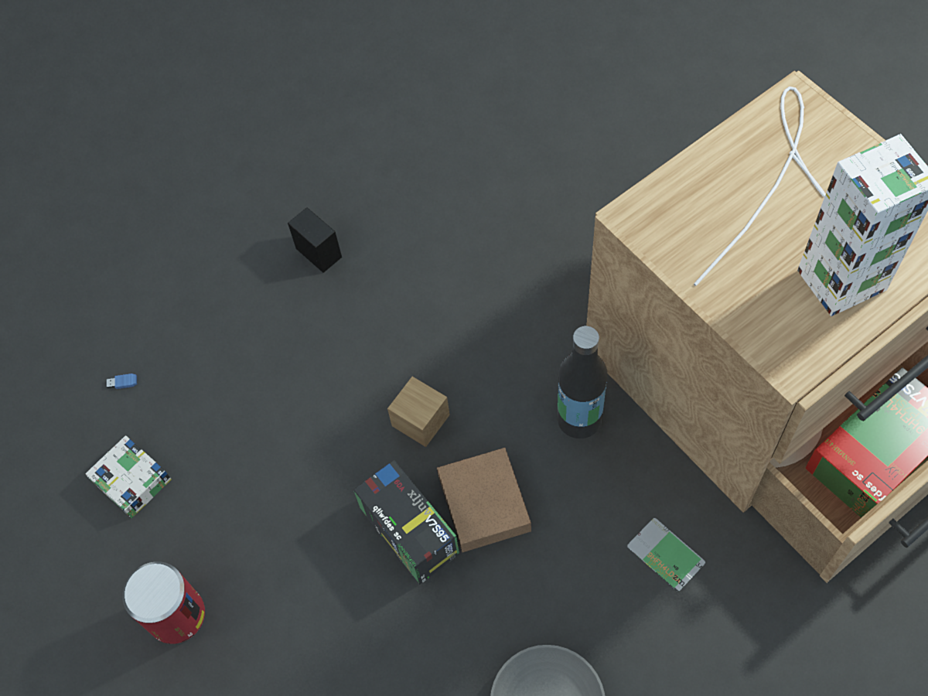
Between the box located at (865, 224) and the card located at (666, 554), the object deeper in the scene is the card.
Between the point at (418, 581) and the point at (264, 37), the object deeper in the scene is the point at (264, 37).
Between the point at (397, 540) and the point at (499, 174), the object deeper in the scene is the point at (499, 174).
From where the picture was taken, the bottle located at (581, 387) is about 147cm away.
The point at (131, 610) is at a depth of 141cm.
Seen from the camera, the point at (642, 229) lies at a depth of 136cm.
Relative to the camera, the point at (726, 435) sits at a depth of 144cm.
